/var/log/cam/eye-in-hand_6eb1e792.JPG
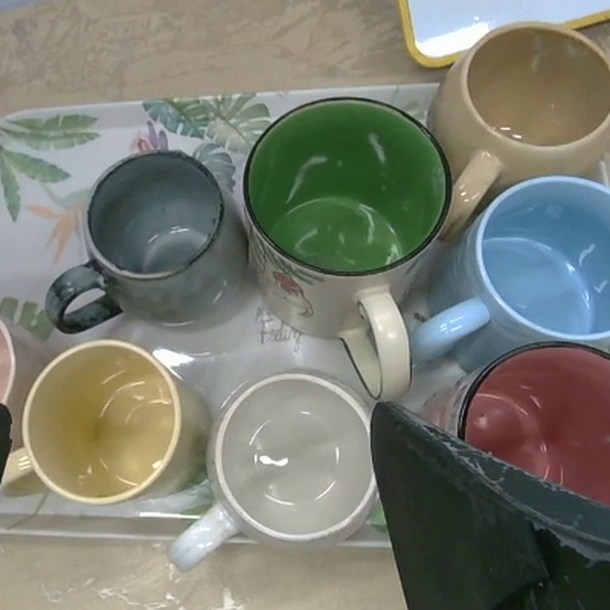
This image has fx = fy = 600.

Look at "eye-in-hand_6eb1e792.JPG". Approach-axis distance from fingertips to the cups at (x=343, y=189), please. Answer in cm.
23.0 centimeters or so.
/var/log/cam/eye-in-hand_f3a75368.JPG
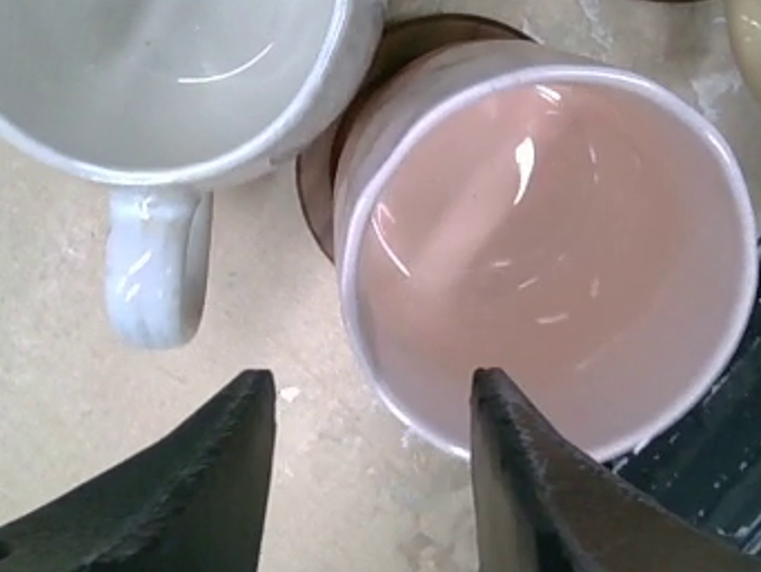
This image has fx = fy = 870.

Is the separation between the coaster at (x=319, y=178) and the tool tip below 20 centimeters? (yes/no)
Yes
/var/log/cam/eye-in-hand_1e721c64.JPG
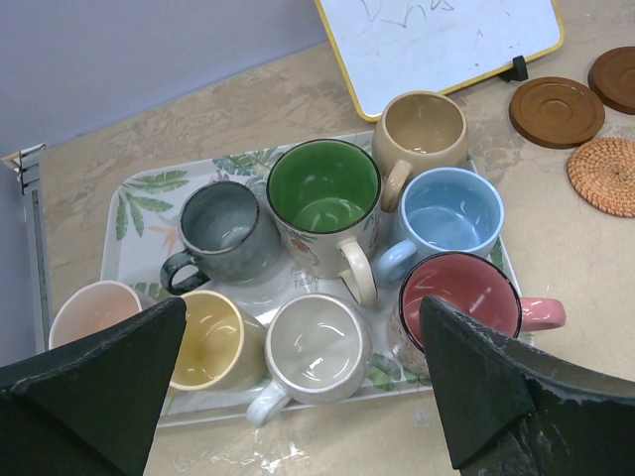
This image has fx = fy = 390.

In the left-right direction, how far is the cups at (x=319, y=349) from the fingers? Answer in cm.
0.6 centimeters to the right to line up with the cups at (x=319, y=349).
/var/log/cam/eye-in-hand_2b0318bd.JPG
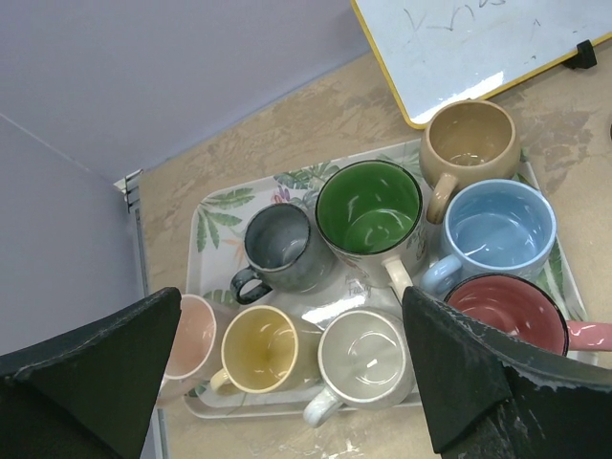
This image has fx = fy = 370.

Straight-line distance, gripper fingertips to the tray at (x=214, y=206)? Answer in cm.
Estimated at 44.3 centimeters.
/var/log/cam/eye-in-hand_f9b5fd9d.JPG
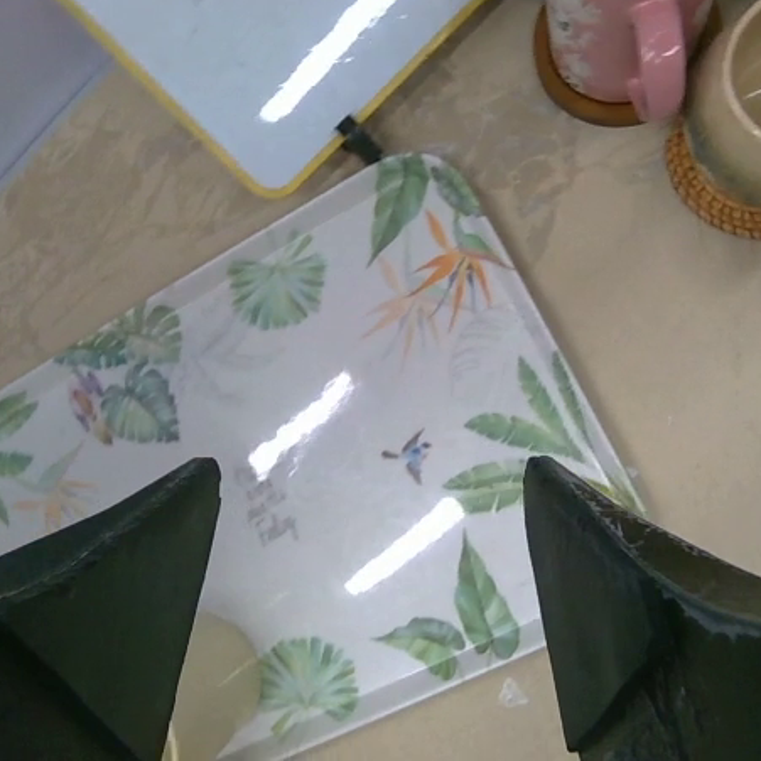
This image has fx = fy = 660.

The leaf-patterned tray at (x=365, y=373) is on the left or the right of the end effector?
For the leaf-patterned tray at (x=365, y=373), it's left.
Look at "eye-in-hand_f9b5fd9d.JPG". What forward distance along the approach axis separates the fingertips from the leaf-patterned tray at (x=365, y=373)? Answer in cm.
Roughly 19.8 centimeters ahead of the tips.
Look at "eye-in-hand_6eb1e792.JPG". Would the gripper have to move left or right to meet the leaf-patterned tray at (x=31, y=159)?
I'd say left.
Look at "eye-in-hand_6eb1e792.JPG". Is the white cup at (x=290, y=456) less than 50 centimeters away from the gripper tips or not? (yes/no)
Yes
